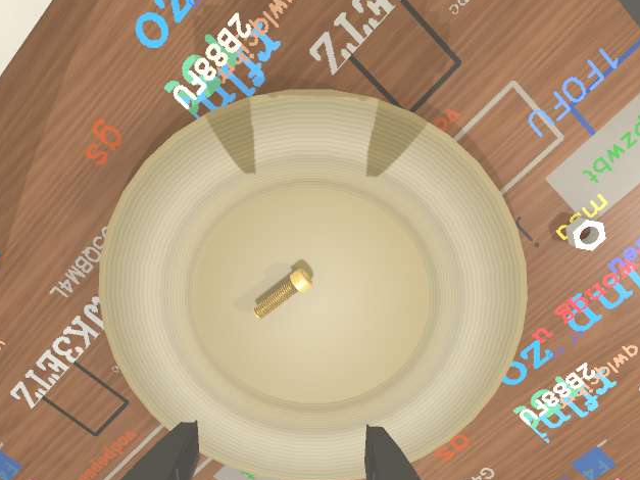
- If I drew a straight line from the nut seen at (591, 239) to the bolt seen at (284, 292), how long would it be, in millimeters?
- 174 millimeters
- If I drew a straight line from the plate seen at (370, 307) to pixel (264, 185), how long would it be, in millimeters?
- 94 millimeters
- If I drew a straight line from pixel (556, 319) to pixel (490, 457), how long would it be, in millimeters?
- 106 millimeters
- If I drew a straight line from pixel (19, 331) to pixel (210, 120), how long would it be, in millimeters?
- 185 millimeters
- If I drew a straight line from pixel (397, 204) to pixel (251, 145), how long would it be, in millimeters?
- 84 millimeters
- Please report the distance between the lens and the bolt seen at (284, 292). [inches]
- 9.9 inches
